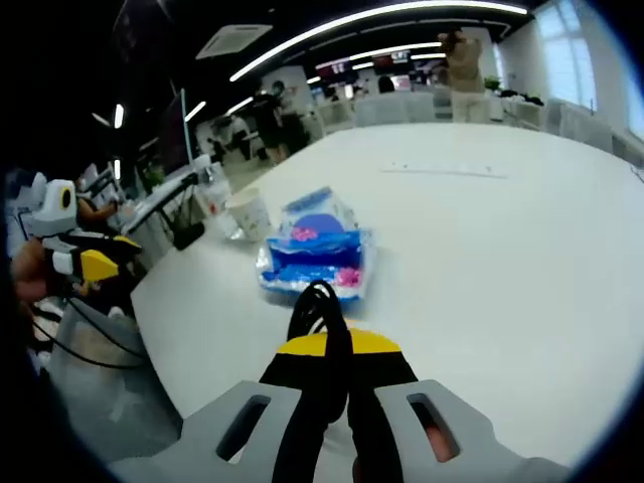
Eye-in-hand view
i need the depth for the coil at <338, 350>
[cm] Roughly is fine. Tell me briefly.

Somewhere near 8cm.

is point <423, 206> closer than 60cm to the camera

yes

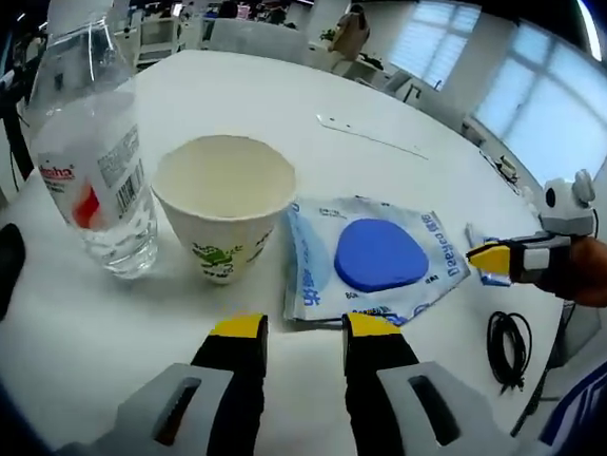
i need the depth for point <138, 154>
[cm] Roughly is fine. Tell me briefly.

Somewhere near 8cm.

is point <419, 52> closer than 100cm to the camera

no

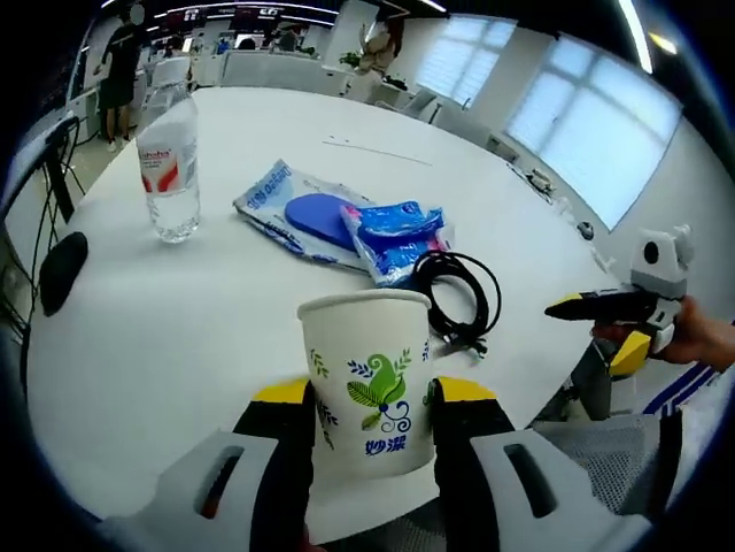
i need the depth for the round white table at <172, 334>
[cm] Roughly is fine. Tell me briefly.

Somewhere near 14cm.

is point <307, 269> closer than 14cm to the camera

no

